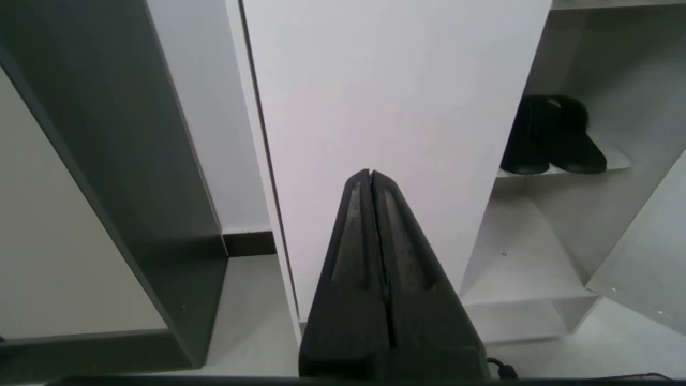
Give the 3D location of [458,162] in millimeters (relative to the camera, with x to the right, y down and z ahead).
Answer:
(118, -34, 354)

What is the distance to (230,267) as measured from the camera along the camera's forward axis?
742mm

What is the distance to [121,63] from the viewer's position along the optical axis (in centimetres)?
40.2

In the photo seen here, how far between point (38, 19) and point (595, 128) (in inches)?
26.43

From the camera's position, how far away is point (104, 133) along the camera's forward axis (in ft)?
1.201

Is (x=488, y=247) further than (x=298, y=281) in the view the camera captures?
Yes

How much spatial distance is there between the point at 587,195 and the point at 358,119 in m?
0.433

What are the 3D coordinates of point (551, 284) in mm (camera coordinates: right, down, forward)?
(329, 138, 546)

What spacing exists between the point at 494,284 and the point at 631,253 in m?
0.181

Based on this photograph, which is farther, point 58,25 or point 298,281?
point 298,281

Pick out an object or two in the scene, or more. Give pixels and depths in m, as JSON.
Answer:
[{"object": "black slippers", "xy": [552, 135], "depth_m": 0.481}]

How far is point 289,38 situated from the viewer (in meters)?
0.265

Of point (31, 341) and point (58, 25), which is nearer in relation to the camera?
point (58, 25)

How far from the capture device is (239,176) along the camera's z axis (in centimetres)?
64.7

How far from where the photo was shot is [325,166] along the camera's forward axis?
34.3 cm

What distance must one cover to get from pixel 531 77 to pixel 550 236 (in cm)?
27.7

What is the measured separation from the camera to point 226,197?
0.676 metres

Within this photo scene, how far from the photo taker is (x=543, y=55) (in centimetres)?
56.3
